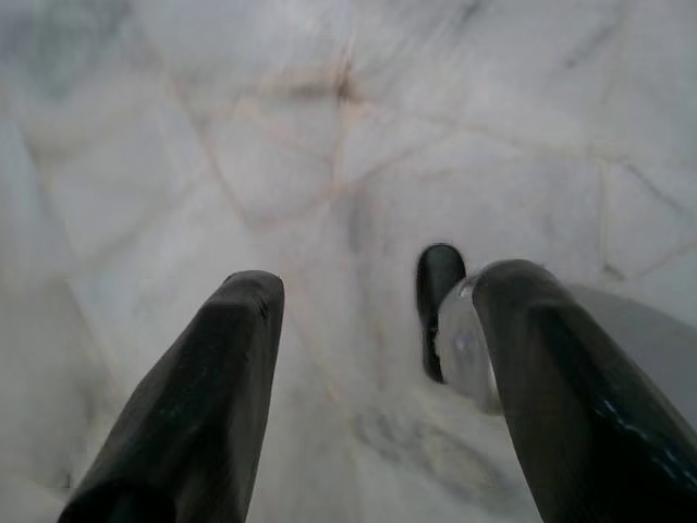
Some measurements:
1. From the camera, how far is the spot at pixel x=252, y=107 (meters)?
Approx. 0.638 m
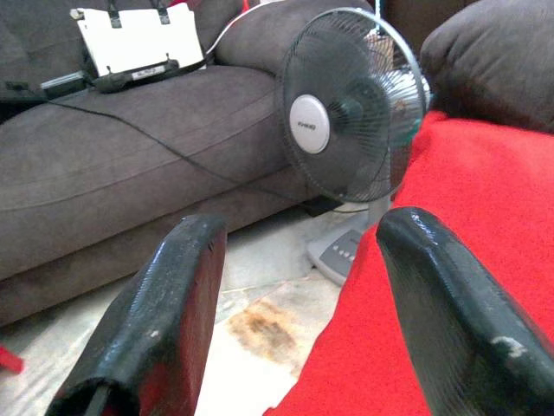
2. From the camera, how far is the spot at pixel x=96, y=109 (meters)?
Approx. 0.726 m
